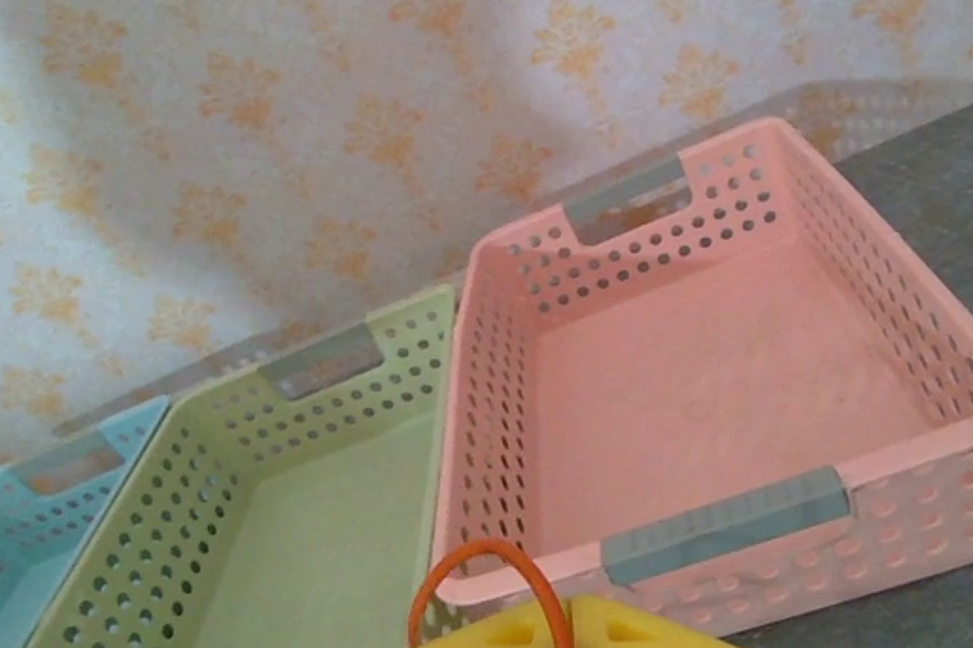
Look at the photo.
(1) If the robot turns its camera a little to the right, does the green basket at column 250, row 571 move toward the middle of the view?
Solution: No
(2) Suppose the image is mirrored across its vertical midline. Is the blue basket at column 31, row 511 then right or left of centre?
Solution: Right
